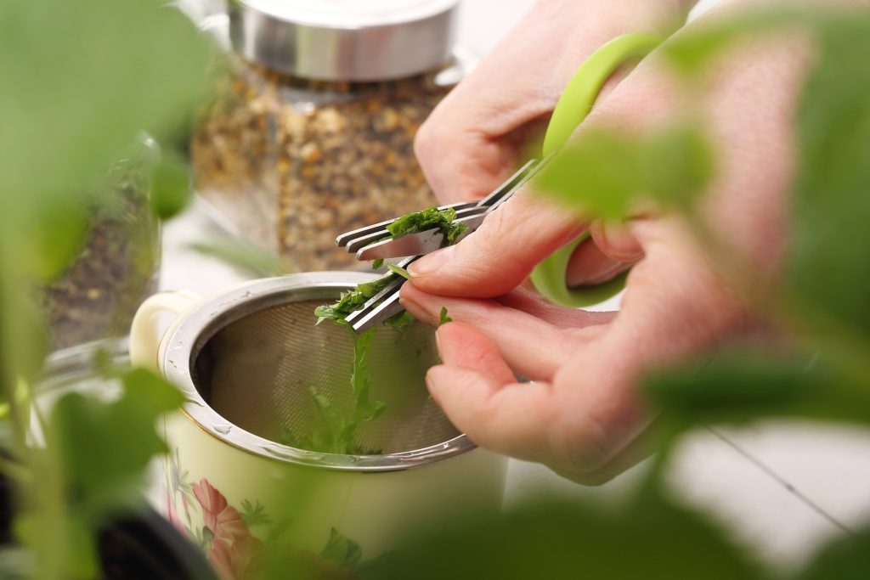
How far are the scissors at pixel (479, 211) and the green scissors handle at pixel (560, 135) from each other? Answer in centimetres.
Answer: Roughly 3.3 centimetres.
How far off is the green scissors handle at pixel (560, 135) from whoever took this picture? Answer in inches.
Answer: Roughly 17.2 inches from the viewpoint.
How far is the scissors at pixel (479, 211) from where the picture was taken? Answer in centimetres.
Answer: About 44.2 centimetres from the camera.
